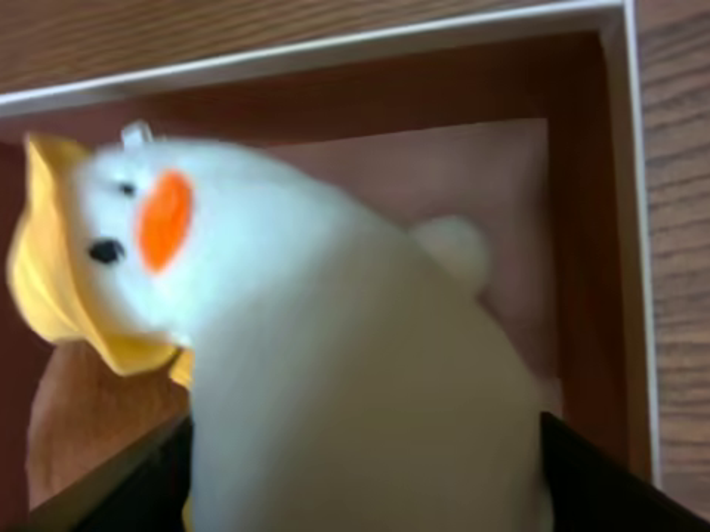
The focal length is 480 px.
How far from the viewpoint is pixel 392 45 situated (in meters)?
0.108

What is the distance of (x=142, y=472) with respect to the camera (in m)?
0.072

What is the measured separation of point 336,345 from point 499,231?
12.2 centimetres

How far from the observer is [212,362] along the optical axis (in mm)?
85

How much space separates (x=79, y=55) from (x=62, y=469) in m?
0.190

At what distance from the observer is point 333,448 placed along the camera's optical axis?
7.8 centimetres

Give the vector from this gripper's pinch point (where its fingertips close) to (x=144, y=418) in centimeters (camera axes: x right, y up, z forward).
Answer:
(-5.5, -0.6, 3.1)

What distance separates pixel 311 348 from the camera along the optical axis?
8.5 cm

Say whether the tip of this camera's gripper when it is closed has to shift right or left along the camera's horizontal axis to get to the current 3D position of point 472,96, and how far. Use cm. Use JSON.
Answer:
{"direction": "right", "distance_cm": 3.7}

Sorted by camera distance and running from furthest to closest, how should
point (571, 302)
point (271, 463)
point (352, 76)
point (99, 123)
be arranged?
point (571, 302)
point (99, 123)
point (352, 76)
point (271, 463)

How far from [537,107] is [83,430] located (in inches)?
6.89

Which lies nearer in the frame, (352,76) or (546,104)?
(352,76)

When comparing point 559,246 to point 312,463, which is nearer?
point 312,463

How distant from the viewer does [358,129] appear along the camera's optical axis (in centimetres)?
18.3

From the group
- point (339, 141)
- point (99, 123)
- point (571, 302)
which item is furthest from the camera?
point (339, 141)

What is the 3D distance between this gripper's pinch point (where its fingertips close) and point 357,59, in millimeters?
85

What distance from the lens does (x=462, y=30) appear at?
0.104 m

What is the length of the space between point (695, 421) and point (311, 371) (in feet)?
0.559

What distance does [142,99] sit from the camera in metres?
0.129

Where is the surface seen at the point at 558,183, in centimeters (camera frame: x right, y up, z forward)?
(7.6, 3.1, 17.9)

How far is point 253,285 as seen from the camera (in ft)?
0.297

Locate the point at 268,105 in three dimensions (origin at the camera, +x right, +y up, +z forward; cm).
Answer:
(-2.6, 4.8, 14.4)

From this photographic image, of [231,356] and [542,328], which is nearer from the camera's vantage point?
[231,356]

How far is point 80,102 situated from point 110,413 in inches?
3.35

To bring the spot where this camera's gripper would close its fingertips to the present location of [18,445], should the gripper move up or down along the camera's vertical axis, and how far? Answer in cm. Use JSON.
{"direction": "down", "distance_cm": 2.5}

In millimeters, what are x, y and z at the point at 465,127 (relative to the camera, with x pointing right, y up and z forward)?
(43, 54, 188)
